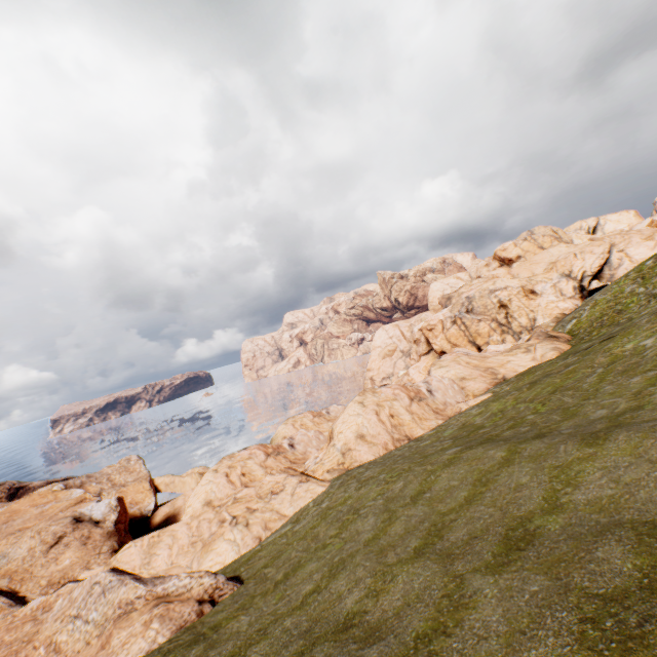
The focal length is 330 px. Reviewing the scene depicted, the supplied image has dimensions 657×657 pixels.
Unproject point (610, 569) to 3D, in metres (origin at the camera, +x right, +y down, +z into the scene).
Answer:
(5.27, 4.51, 6.15)

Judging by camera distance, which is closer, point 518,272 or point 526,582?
point 526,582

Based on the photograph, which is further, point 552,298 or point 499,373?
point 552,298

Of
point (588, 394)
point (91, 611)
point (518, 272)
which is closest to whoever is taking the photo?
point (91, 611)

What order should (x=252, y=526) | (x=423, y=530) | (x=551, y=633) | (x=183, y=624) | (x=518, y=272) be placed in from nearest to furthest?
(x=551, y=633) → (x=423, y=530) → (x=183, y=624) → (x=252, y=526) → (x=518, y=272)

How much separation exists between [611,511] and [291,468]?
2309 cm

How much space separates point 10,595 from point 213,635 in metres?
28.3

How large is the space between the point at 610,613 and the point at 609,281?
7045cm

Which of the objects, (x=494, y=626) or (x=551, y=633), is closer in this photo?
(x=551, y=633)

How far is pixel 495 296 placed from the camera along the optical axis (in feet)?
209

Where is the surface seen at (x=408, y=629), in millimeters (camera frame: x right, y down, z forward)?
(1727, 6542, 7133)

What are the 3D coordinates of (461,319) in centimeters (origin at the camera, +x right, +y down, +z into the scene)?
(2681, -176, 6625)

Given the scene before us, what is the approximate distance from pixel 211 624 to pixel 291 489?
1233 centimetres

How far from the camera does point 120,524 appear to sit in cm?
3434

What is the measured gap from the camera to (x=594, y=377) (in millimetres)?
21578

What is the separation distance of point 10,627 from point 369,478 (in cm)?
2069

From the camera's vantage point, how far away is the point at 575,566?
659cm

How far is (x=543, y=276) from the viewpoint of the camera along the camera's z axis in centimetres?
6462

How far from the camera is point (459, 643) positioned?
6023 millimetres

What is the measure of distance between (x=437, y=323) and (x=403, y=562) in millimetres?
65481

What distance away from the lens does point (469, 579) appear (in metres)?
7.76

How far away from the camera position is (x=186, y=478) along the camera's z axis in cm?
5872

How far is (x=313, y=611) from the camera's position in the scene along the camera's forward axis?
34.3ft
